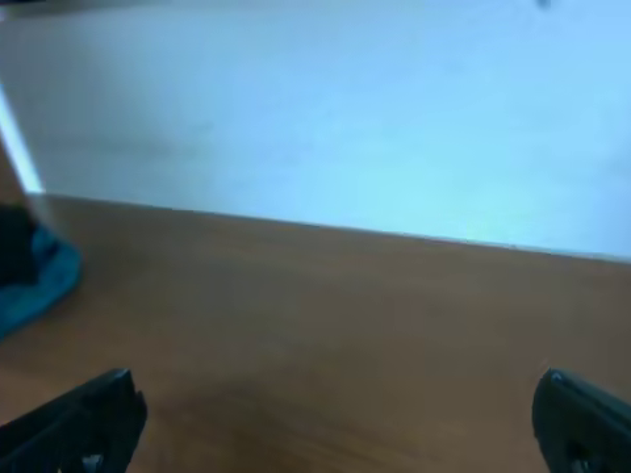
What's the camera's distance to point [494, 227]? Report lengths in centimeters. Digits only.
63.3

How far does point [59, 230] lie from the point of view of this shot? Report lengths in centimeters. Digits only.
83.3

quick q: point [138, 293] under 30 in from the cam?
yes

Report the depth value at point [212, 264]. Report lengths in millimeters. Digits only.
663

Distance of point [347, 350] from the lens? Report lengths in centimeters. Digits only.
46.9

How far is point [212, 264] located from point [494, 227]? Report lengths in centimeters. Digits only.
43.4

